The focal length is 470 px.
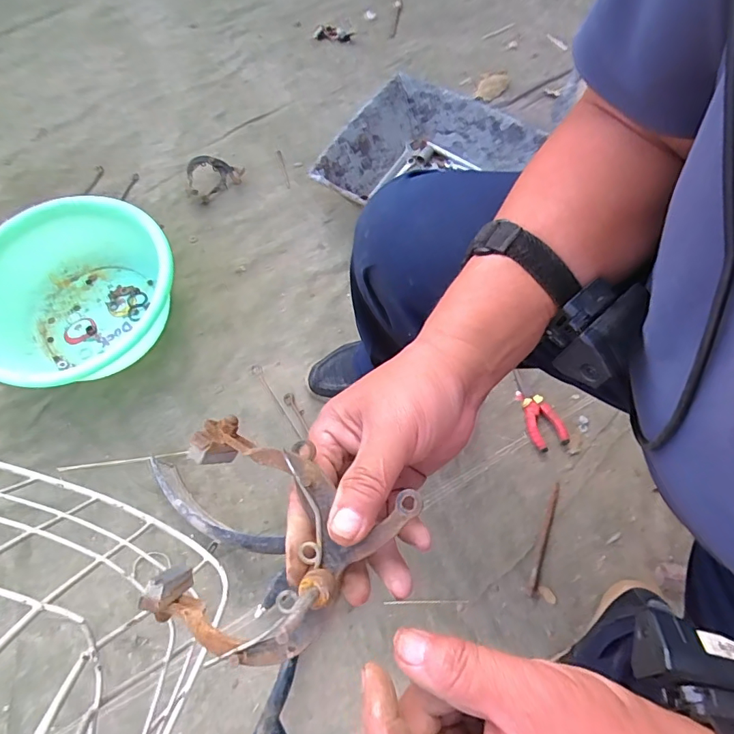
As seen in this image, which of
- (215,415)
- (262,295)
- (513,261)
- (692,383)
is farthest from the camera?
(262,295)

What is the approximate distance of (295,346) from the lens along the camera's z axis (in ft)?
2.717

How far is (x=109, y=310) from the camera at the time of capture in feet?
2.881

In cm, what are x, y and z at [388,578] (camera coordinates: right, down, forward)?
(1.1, 10.8, 23.9)

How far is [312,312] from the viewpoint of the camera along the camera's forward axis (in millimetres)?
862

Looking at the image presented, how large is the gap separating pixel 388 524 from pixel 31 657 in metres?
0.738

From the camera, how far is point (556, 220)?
0.918ft

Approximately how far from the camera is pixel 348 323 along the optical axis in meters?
0.833

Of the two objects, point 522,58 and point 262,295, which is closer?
point 262,295

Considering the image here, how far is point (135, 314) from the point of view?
884 mm

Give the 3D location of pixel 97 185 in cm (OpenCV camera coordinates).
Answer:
(-58.8, -39.5, 102.3)

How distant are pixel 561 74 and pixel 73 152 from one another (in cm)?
106.4

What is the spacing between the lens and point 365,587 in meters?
0.239

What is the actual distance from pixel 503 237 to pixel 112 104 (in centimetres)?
110.9

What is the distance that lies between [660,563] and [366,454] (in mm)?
648

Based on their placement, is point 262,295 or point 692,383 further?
point 262,295

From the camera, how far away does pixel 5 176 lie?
99.9cm

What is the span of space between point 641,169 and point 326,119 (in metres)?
0.888

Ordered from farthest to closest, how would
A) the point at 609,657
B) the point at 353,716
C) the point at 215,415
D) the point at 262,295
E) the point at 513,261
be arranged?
the point at 262,295
the point at 215,415
the point at 353,716
the point at 609,657
the point at 513,261

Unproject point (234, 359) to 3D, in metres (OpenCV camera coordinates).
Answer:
(-0.234, -0.013, 0.830)

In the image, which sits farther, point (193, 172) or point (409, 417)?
point (193, 172)

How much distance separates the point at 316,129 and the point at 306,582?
1.003 meters

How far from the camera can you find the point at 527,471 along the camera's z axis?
0.737 metres
